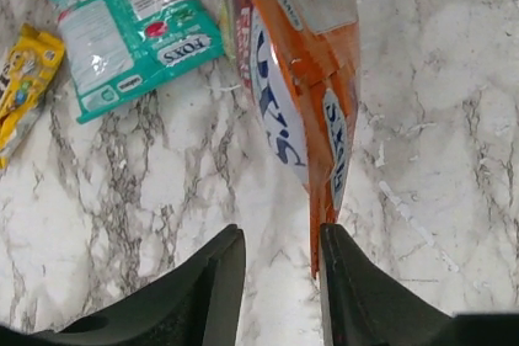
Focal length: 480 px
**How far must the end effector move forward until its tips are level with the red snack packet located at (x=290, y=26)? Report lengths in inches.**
Approx. 2.2in.

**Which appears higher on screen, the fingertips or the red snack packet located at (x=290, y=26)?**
The red snack packet located at (x=290, y=26).

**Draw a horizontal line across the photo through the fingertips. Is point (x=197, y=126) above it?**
Yes.

